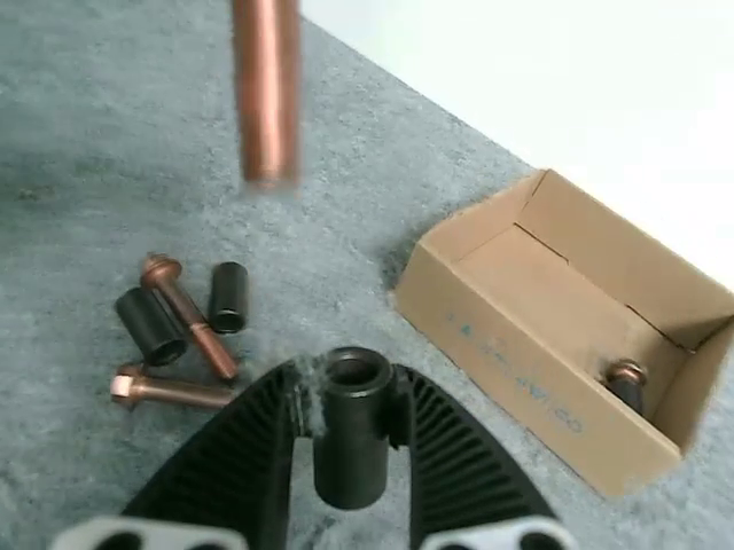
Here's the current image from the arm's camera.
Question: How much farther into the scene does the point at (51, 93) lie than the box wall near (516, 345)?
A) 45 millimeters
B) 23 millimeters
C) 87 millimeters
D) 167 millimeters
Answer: C) 87 millimeters

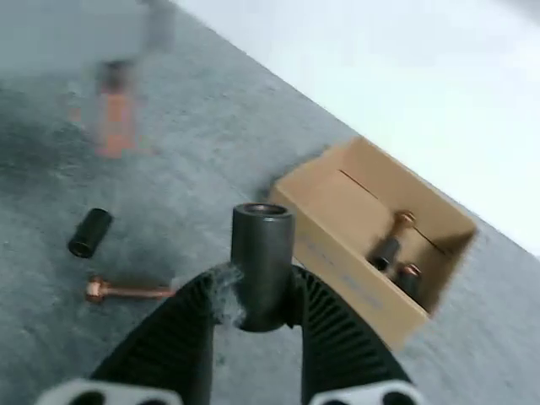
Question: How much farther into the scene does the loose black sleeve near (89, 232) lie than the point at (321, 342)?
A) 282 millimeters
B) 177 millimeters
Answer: B) 177 millimeters

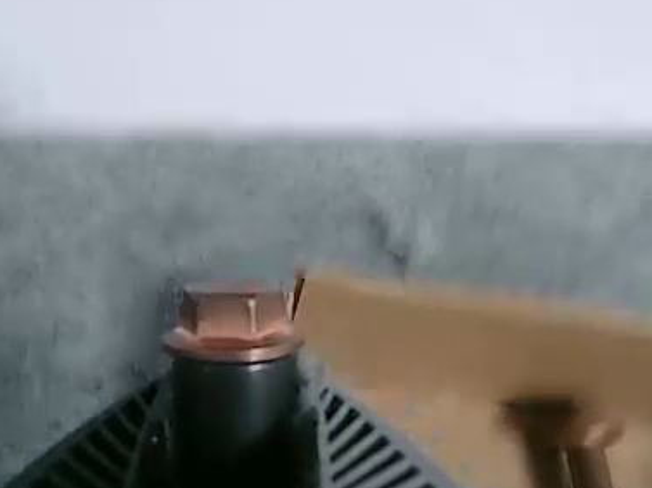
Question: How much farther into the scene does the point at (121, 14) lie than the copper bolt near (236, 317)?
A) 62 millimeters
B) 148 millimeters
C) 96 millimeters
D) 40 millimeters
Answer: B) 148 millimeters

